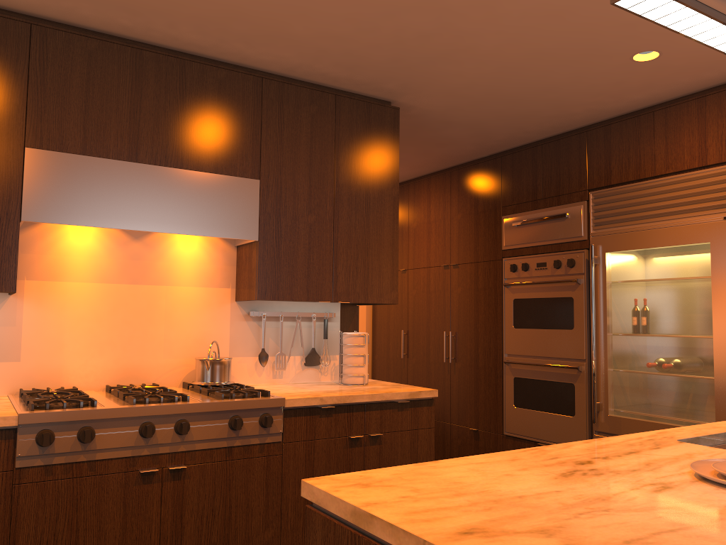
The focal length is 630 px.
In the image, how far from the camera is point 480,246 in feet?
16.3

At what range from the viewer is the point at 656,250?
369 centimetres

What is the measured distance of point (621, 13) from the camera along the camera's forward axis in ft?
8.79

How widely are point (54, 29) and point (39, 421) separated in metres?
1.69

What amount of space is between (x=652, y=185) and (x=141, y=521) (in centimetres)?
325

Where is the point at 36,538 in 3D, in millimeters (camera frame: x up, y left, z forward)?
(-984, 1207, 2324)

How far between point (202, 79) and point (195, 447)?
1.76 metres

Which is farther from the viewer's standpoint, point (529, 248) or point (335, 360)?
point (529, 248)

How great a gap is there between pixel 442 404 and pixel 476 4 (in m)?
3.45

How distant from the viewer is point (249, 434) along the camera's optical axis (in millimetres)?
2778

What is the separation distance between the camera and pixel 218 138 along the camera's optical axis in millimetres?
3154

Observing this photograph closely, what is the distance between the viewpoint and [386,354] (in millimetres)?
5984

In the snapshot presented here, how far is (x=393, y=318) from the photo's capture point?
19.4 ft

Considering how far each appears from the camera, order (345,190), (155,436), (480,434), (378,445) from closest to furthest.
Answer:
1. (155,436)
2. (378,445)
3. (345,190)
4. (480,434)

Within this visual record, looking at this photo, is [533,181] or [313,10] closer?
[313,10]

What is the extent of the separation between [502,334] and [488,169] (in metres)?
1.29

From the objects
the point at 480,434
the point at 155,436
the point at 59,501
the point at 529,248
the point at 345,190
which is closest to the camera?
the point at 59,501

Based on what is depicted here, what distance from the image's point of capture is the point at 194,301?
11.0 feet

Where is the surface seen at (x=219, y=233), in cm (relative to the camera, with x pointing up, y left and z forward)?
(20, 71, 312)

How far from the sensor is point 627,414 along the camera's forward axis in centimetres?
379

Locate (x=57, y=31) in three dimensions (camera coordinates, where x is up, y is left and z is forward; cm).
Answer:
(106, 135, 278)

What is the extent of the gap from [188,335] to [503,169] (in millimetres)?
2709

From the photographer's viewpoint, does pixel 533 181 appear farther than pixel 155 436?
Yes
